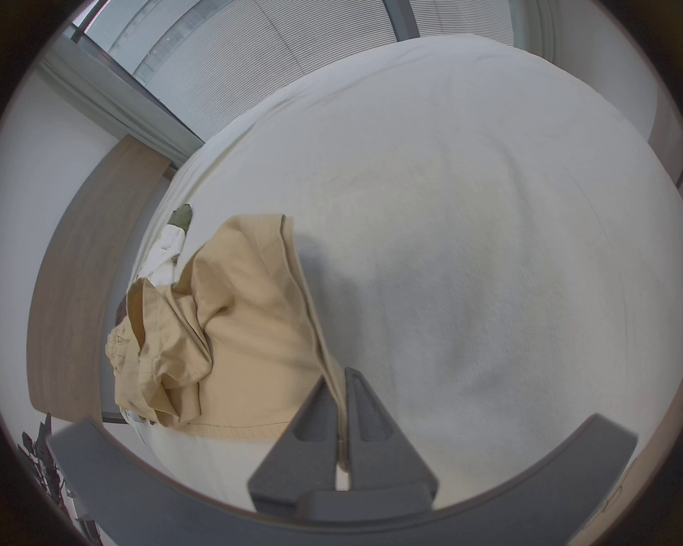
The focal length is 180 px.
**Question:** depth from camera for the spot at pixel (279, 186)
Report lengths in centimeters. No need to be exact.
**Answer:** Maybe 24 cm.

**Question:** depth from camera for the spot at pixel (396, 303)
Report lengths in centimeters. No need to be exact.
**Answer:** Maybe 13 cm.

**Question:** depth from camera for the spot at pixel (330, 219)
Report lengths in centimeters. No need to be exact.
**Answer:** Maybe 18 cm.

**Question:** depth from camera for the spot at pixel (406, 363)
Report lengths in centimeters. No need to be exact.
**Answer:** Maybe 11 cm.

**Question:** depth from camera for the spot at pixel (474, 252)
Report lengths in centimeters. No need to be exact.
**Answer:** Maybe 11 cm.

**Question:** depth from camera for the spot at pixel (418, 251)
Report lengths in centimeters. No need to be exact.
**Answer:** Maybe 13 cm.

